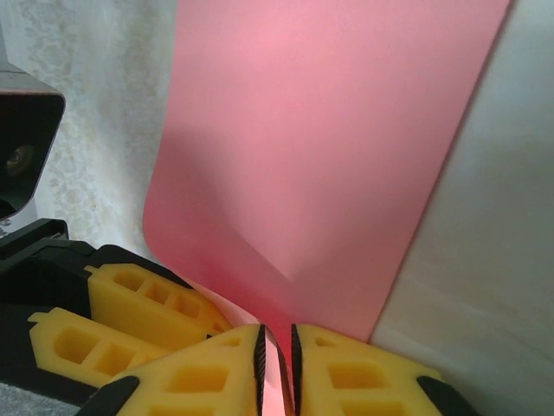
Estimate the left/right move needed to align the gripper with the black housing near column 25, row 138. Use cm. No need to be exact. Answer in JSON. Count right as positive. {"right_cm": -7}
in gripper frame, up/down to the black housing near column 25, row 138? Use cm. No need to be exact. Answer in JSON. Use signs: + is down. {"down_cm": -5}
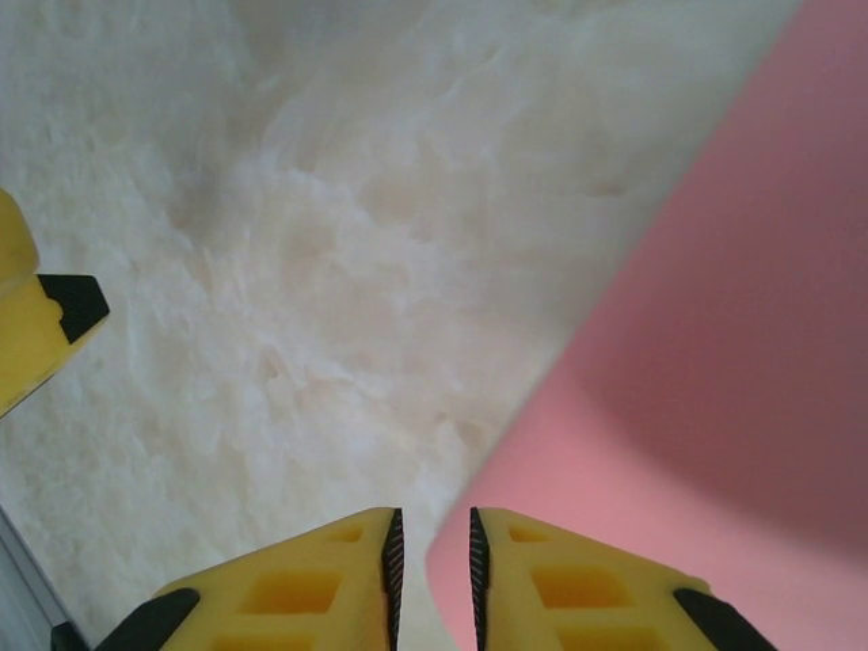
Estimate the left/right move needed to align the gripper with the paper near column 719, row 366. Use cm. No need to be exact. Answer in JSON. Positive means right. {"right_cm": 6}
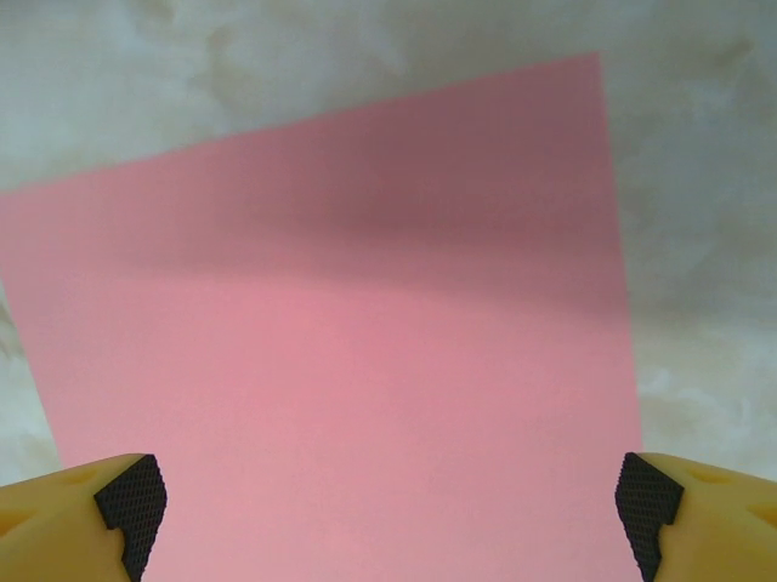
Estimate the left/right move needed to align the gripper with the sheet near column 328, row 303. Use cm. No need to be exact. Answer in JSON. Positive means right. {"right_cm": -2}
